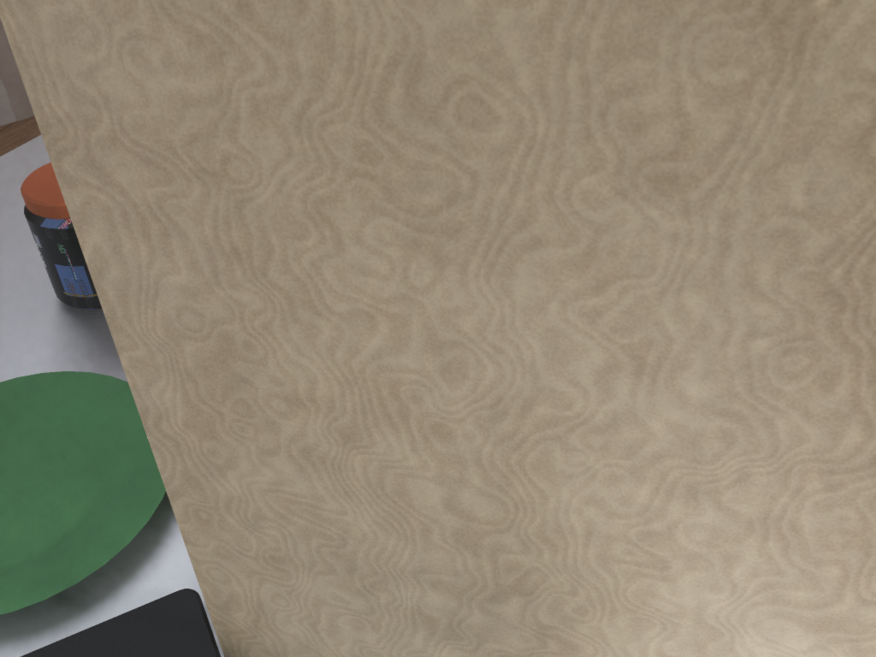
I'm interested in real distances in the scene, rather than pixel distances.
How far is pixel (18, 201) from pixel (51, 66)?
Around 66.9 cm, point to point.
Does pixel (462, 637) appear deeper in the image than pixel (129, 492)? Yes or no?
No
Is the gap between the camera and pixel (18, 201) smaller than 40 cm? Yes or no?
No
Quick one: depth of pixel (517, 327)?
Pixel (517, 327) sits about 25.0 cm away.
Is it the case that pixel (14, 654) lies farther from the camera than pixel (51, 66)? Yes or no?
Yes
